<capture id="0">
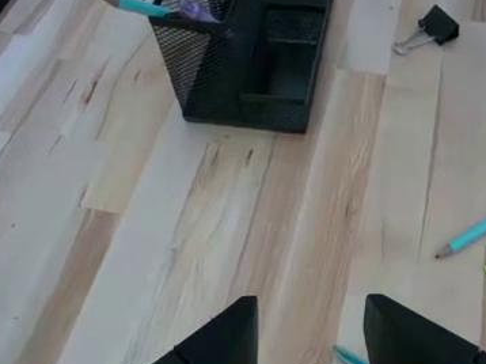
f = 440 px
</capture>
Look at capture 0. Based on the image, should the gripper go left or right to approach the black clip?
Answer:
Right.
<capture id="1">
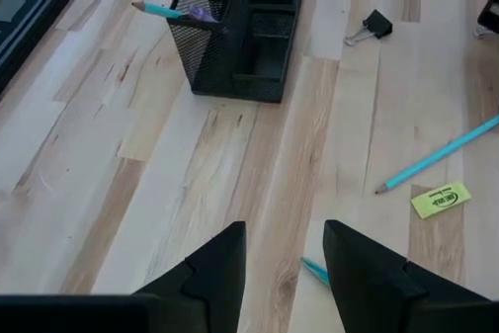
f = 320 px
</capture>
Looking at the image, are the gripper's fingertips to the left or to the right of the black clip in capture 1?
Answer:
Left.
